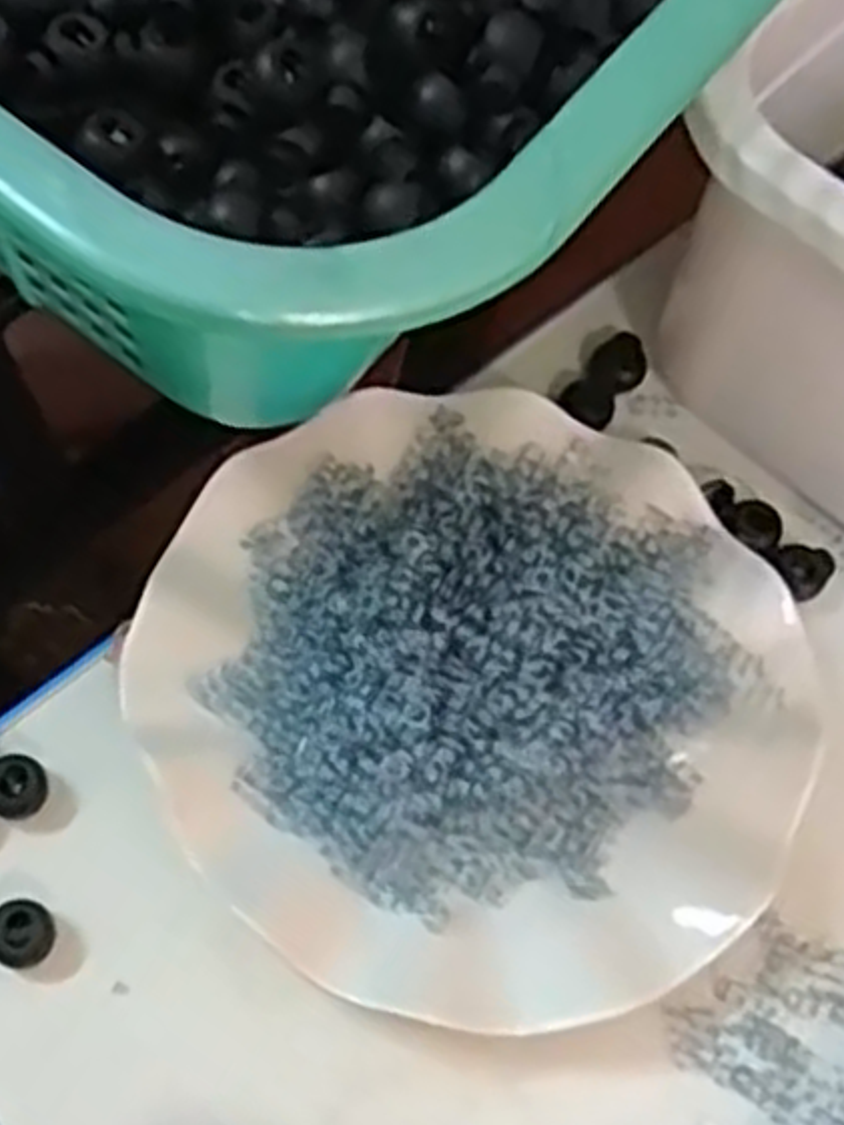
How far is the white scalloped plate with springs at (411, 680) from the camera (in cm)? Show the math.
Edge pixels: (117, 702), (820, 702)
Actual size ≈ 19.7 cm
Size in pixels = 820 − 117 = 703 px
Focal length ≈ 1370 px
Distance from the camera = focal length × actual size ÷ size in pixels = 1370 × 19.7 ÷ 703 = 38.4 cm
